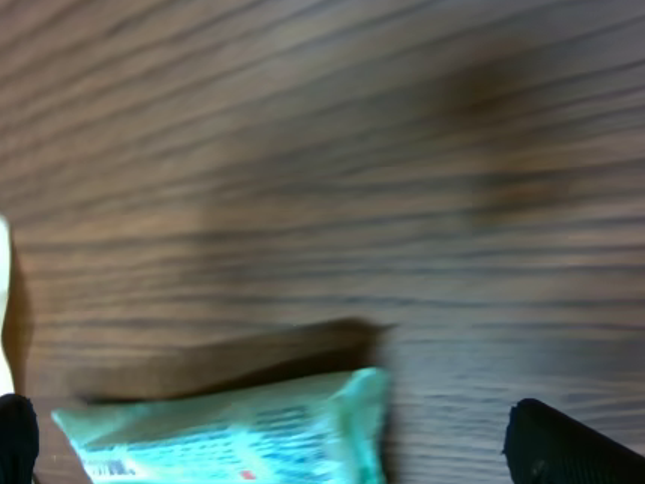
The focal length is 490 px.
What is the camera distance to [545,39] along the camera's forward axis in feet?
0.377

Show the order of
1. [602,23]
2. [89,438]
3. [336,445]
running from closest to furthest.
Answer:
1. [602,23]
2. [336,445]
3. [89,438]

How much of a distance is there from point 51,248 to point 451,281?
13.4cm

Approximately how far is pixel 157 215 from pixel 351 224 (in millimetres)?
62

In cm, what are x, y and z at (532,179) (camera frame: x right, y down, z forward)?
(5.2, -1.5, 12.6)

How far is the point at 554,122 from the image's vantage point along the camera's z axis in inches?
4.75

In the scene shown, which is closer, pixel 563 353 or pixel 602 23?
pixel 602 23

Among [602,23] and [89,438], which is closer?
[602,23]

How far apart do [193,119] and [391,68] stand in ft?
0.186

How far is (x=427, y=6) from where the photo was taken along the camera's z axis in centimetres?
11.7

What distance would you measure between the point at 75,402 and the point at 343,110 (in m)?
0.158

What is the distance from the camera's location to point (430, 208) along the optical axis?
134mm

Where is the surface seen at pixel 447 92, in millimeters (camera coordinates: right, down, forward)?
(30, -37, 123)

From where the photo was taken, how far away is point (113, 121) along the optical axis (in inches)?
5.62

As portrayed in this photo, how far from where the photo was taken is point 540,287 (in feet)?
0.445

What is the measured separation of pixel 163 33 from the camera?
5.13 inches

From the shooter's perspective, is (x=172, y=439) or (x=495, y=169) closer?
(x=495, y=169)

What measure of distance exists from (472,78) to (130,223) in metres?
0.109

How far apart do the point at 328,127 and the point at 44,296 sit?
12.5cm

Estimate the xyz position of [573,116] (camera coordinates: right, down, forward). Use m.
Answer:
(0.058, -0.029, 0.119)

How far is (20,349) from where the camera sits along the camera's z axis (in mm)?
186

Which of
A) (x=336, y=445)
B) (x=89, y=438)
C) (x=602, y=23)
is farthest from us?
(x=89, y=438)

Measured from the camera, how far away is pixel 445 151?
0.128 metres
